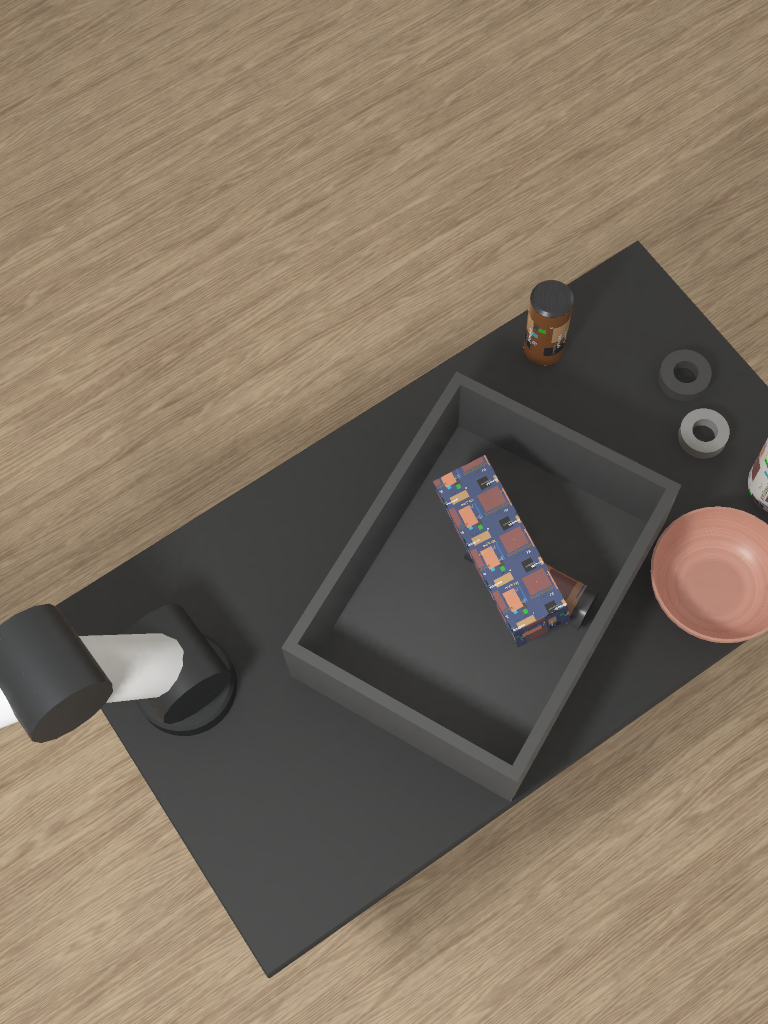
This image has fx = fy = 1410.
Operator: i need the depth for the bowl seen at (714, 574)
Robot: Around 1.72 m.
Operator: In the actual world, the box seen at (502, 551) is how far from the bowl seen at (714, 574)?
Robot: Around 0.29 m.
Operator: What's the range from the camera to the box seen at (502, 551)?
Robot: Around 1.61 m.
